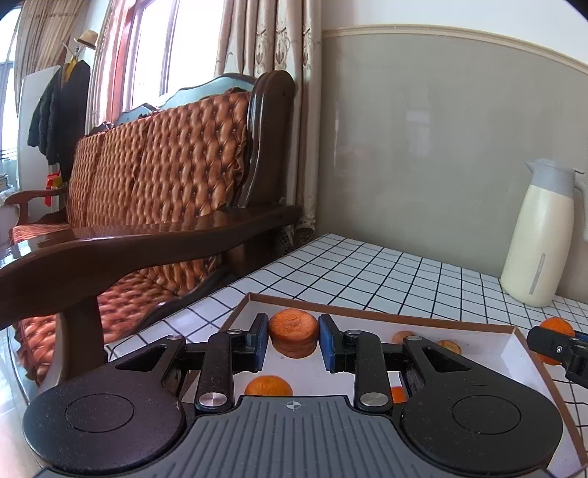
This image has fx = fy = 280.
the spot at pixel (314, 402)/the spot at pixel (106, 270) farther from lens	the spot at pixel (106, 270)
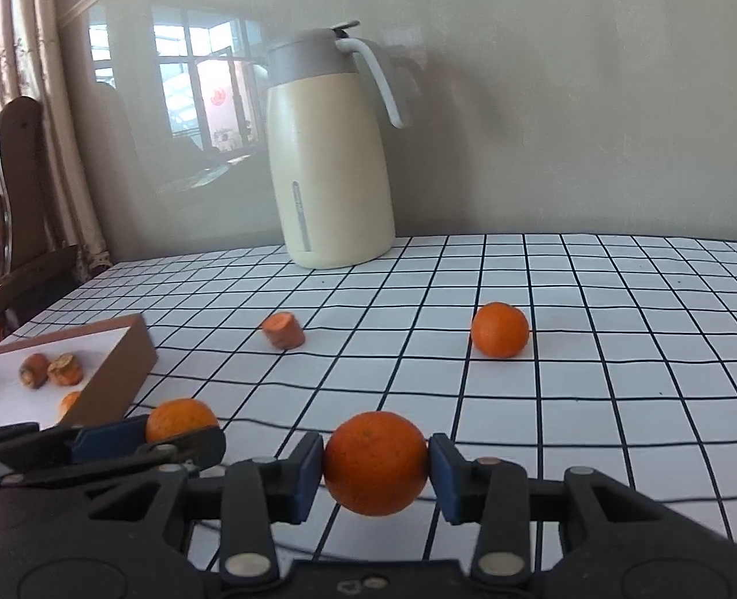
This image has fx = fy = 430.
the spot at pixel (251, 55)/the spot at pixel (482, 258) farther from lens	the spot at pixel (251, 55)
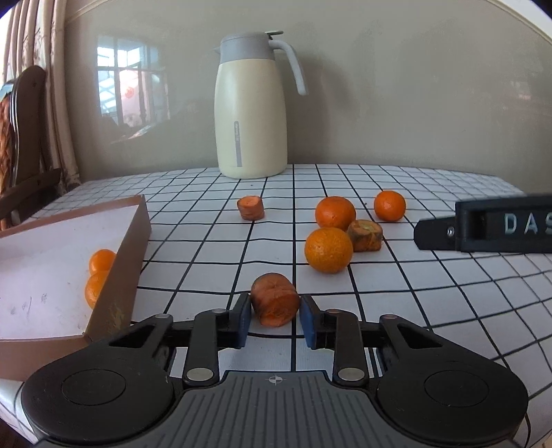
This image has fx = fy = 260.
the spot at pixel (408, 260)/the spot at pixel (144, 99) farther from lens	the spot at pixel (144, 99)
